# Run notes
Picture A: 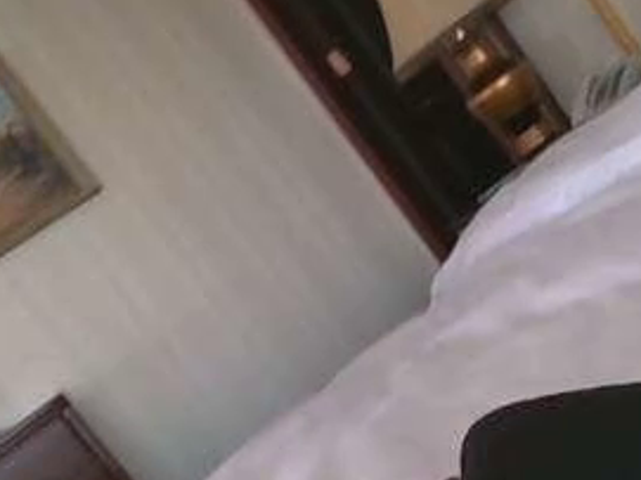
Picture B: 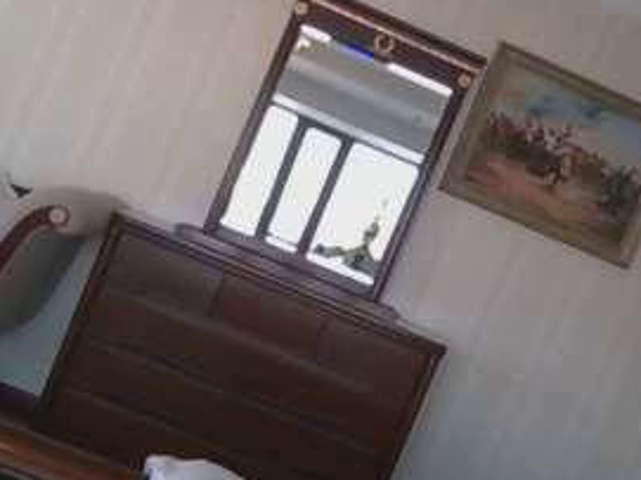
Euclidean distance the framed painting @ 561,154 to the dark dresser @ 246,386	1.5 m
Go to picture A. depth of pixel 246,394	3.5 m
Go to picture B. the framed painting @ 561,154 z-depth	3.5 m
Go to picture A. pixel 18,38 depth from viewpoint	3.5 m
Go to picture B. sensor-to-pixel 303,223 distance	3.5 m
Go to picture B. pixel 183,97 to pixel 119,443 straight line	1.3 m
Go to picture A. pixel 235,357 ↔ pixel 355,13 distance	1.4 m
